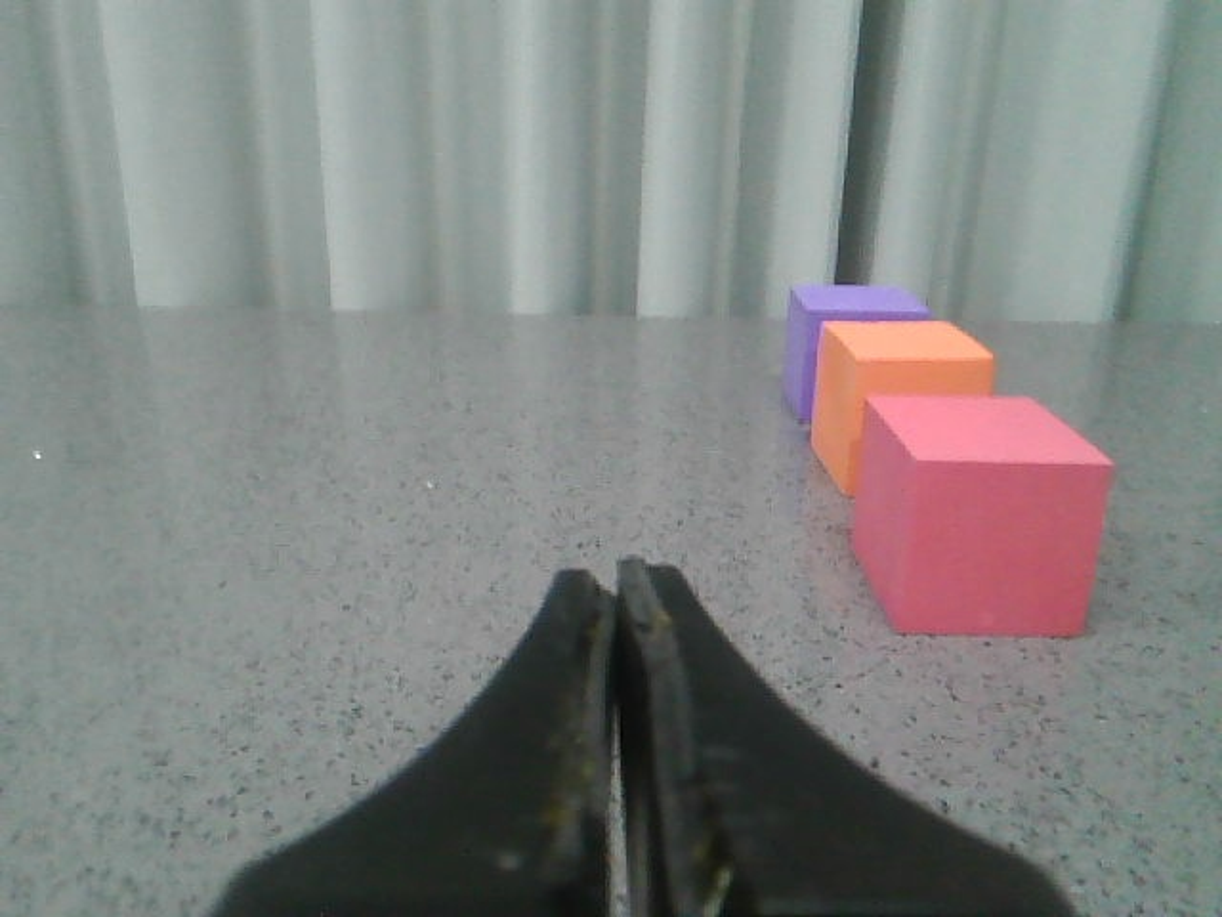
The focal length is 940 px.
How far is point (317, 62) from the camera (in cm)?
63.0
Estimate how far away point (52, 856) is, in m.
0.214
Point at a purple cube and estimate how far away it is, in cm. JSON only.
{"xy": [816, 304], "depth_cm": 47.9}
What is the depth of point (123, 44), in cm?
61.9
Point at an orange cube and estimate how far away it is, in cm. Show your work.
Location: (867, 358)
Edge pixels: (812, 428), (953, 324)
Size in pixels = sqrt((953 - 812)**2 + (428 - 324)**2) = 175 px
Actual size ~ 7.8 cm
Depth = focal length * actual size / size in pixels = 940 * 7.8 / 175 = 41.9 cm
